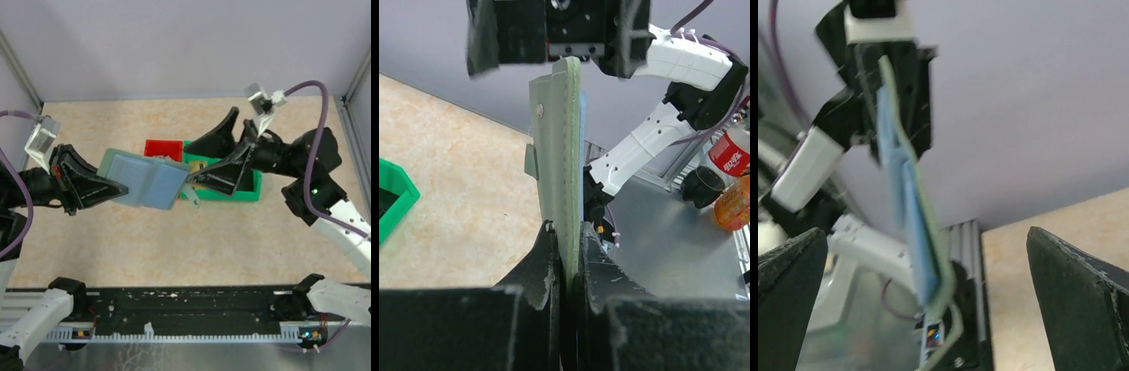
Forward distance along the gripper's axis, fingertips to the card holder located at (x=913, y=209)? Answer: About 33 mm.
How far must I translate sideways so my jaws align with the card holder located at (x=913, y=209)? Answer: Left: 9 mm.
